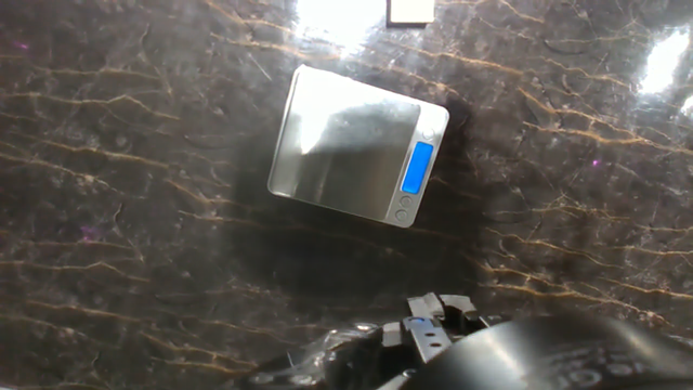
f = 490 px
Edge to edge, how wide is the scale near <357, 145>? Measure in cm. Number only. 12.9
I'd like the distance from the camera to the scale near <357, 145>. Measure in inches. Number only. 15.7
